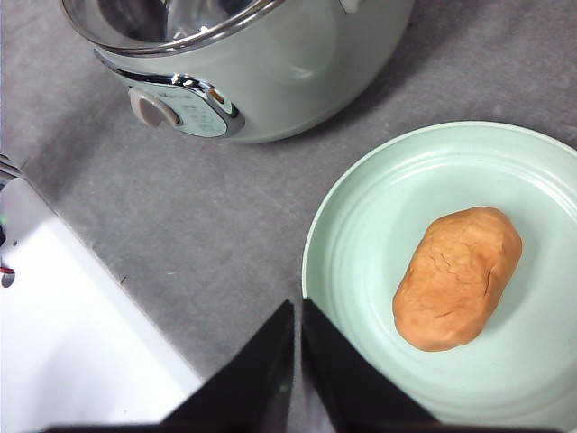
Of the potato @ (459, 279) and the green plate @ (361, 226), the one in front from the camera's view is the potato.
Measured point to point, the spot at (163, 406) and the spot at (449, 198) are 26.9 cm apart.
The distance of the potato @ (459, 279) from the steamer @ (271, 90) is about 16.3 cm.
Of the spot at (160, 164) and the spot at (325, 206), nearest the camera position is the spot at (325, 206).
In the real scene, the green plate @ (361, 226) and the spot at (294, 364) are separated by 19.8 cm, point to point.
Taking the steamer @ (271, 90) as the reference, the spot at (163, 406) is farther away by 5.4 cm.
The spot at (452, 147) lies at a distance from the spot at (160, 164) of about 26.5 cm.
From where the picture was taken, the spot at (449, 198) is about 28.6 cm away.
